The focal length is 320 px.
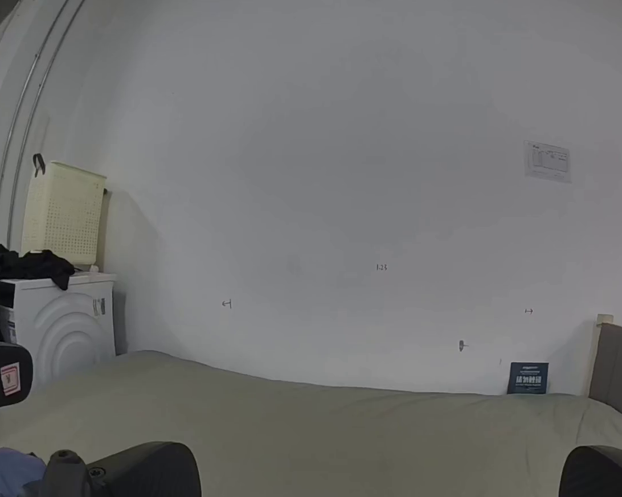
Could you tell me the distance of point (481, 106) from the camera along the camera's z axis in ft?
3.816

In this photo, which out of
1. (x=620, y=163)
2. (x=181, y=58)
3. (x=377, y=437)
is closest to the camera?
(x=377, y=437)

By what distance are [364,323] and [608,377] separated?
38.68 inches

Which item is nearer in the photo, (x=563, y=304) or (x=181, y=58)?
(x=563, y=304)

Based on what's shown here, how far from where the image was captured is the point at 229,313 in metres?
1.356

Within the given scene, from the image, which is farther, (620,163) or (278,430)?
(620,163)

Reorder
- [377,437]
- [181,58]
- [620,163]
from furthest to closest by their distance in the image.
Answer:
[181,58] > [620,163] > [377,437]

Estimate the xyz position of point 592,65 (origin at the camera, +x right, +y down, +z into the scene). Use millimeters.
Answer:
(1304, -1001, 1029)

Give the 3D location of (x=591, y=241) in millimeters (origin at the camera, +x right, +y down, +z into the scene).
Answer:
(1150, -71, 997)

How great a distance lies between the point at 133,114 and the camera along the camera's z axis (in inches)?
63.52

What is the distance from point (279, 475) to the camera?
0.571 metres

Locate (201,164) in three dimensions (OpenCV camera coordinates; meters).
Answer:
(-0.519, -0.391, 1.455)

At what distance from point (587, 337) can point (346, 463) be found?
1.144 metres

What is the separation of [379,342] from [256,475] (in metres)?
0.745

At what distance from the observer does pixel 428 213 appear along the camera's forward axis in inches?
46.67

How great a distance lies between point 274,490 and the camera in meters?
0.519

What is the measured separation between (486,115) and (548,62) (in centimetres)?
50.2

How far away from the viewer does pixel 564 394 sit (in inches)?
37.15

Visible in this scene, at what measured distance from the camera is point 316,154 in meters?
1.317

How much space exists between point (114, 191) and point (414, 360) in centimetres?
172.5

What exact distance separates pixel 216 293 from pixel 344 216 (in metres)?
0.637

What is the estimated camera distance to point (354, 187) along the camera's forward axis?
49.87 inches
